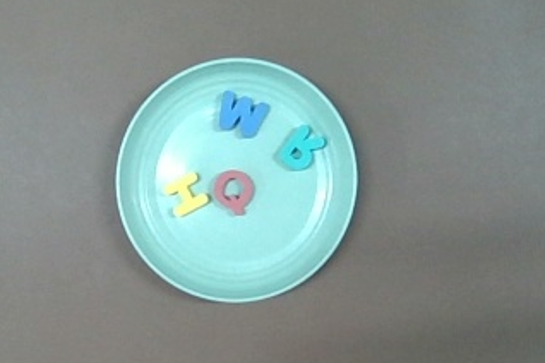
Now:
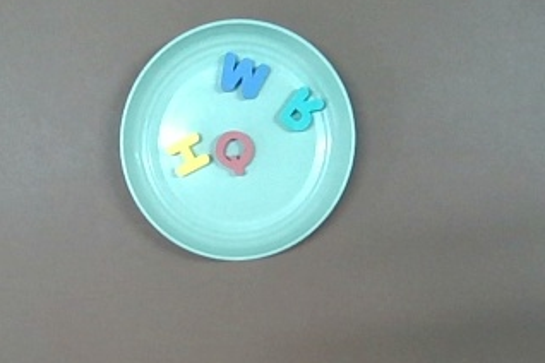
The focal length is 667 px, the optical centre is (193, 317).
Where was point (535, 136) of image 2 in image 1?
[541, 172]
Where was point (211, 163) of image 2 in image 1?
[210, 203]
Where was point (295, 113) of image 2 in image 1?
[295, 152]
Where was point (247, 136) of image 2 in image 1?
[246, 175]
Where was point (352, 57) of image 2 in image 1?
[352, 94]
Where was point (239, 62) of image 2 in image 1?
[237, 100]
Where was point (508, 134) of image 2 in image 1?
[513, 171]
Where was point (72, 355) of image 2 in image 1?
out of view
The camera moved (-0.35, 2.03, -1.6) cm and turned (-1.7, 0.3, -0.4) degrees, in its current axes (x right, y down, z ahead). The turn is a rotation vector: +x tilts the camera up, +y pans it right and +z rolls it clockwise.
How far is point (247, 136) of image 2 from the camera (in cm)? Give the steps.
In image 1: (246, 175)
Lens distortion: small
Without the rotation = (246, 175) rotated by (1.7, -0.3, 0.4) degrees = (244, 155)
Parallax in y = 155 - 136 = 19 px
Pixels from centre = 155 - 317 = -162 px
Depth = (focal length × move down - pixels from centre × move ahead) / parallax = (667 × 2.03 - (-162) × (-1.6)) / 19 = (1354.01 - 259.2) / 19 = 1094.81 / 19 = 57.6 cm
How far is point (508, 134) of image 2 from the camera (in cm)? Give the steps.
In image 1: (513, 171)
Lens distortion: small
Without the rotation = (513, 171) rotated by (1.7, -0.3, 0.4) degrees = (512, 153)
Parallax in y = 153 - 134 = 19 px
Pixels from centre = 153 - 317 = -164 px
Depth = (focal length × move down - pixels from centre × move ahead) / parallax = (667 × 2.03 - (-164) × (-1.6)) / 19 = (1354.01 - 262.4) / 19 = 1091.61 / 19 = 57.5 cm
